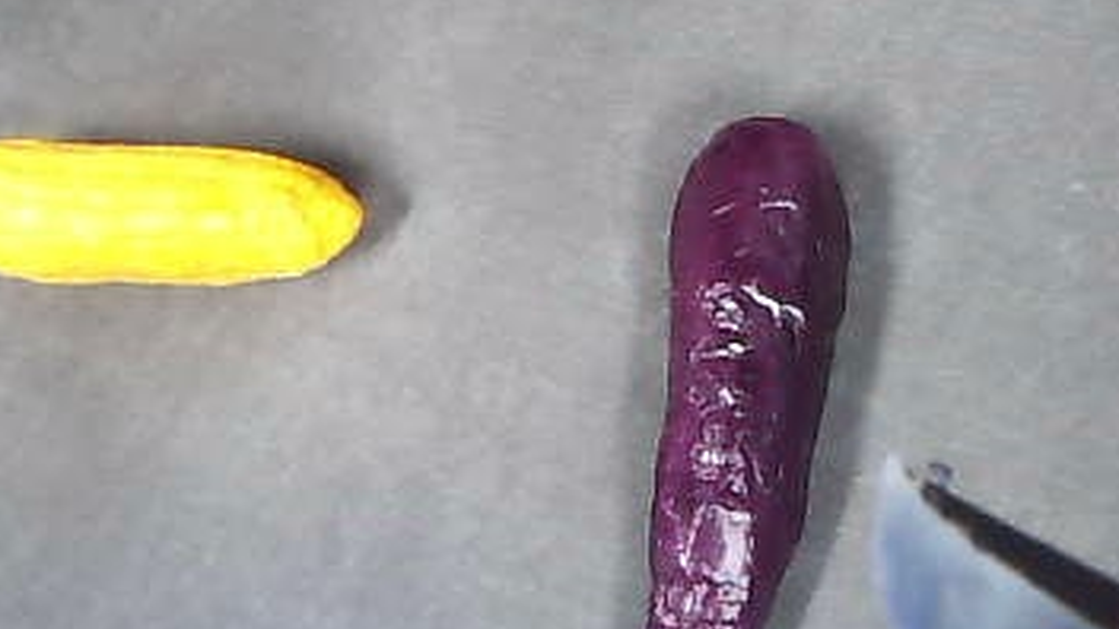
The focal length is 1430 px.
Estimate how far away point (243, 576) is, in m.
0.406
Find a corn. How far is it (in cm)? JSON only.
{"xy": [151, 214], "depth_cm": 40.2}
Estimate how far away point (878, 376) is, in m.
0.358
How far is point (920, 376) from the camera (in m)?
0.354
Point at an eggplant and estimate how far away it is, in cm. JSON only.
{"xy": [745, 430], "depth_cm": 32.9}
